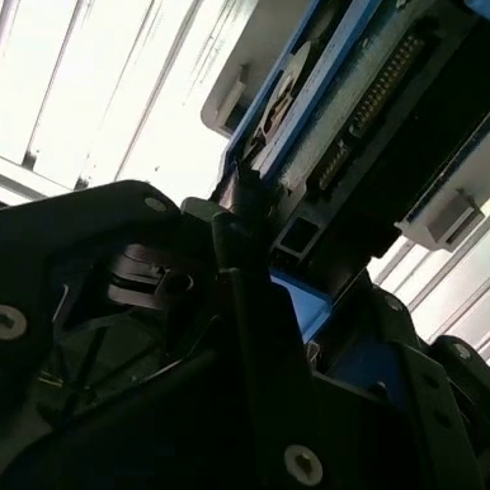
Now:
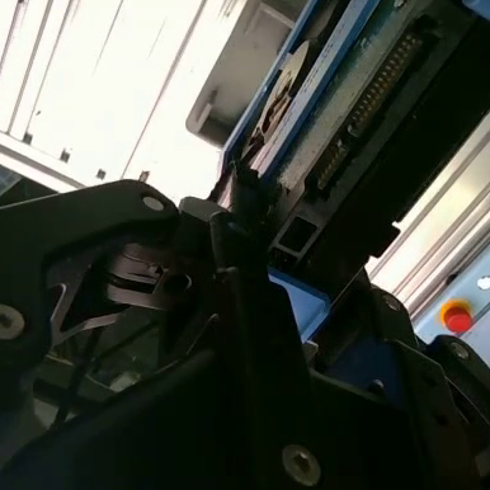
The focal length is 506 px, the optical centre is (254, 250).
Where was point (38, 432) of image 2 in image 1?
on the gripper
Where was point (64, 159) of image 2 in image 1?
[28, 164]
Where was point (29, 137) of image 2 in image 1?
out of view
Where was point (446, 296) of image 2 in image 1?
out of view
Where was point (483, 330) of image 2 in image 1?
out of view
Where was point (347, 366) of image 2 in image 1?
on the gripper
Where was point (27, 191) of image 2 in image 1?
hidden
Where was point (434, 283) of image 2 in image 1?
out of view
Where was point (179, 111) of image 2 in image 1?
[193, 96]
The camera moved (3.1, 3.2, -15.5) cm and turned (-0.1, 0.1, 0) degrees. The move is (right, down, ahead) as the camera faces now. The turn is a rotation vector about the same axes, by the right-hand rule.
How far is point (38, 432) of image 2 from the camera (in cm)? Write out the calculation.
In image 1: it moves with the camera, so can't triangulate
Depth by eye ~ 6.8 cm
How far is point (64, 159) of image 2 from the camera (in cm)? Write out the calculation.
In image 1: (28, 164)
Lens distortion: small
Corrected for the turn = (28, 164) rotated by (0.1, -0.1, 0) degrees = (27, 163)
Parallax in x = 27 - 64 = -37 px
Pixels from centre = 27 - 254 = -227 px
Depth = (focal length * move right - pixels from centre * move ahead) / parallax = (506 * 3.1 - (-227) * (-15.5)) / (-37) = (1568.6 - 3518.5) / (-37) = -1949.9 / (-37) = 52.7 cm
